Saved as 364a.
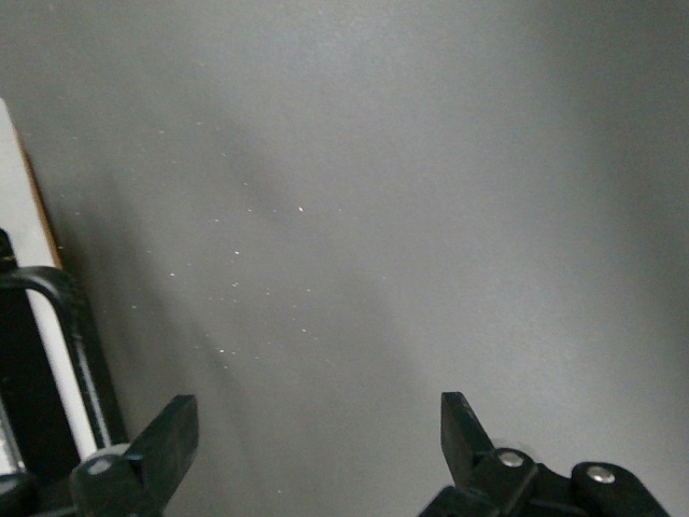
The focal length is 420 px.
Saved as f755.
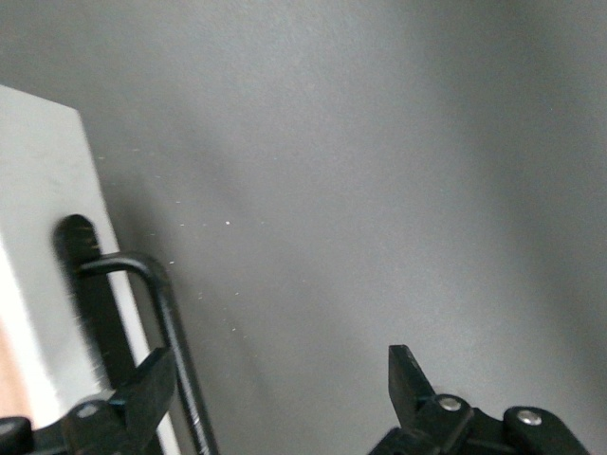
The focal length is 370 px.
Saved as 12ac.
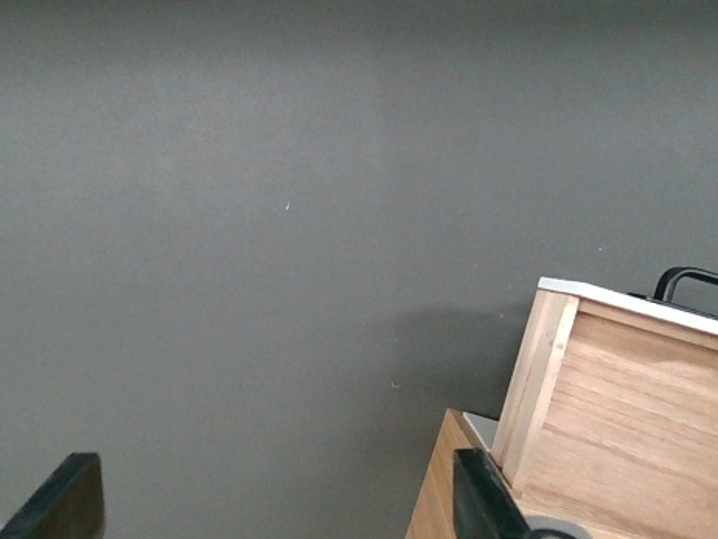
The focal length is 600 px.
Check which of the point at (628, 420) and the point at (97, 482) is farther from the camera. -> The point at (628, 420)
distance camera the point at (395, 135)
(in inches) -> About 23.0 inches
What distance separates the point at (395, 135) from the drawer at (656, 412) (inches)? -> About 12.8 inches
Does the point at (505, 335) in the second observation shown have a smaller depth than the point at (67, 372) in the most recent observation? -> Yes
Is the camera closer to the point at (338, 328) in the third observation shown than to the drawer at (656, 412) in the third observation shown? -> No
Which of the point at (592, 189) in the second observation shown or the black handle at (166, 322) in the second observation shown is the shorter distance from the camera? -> The black handle at (166, 322) in the second observation shown
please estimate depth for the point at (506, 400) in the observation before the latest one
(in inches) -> About 14.1 inches
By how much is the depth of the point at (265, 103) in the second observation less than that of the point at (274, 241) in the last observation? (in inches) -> 11.2 inches
